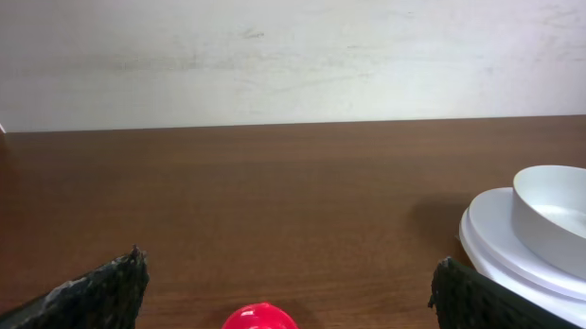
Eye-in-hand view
farther-by the spot at 370,228 vs the spot at 291,309 ... 8.8 centimeters
farther-by the spot at 344,19 vs the spot at 559,216 ... 23.0 centimeters
viewer distance to the spot at 45,47 ... 53.9 centimeters
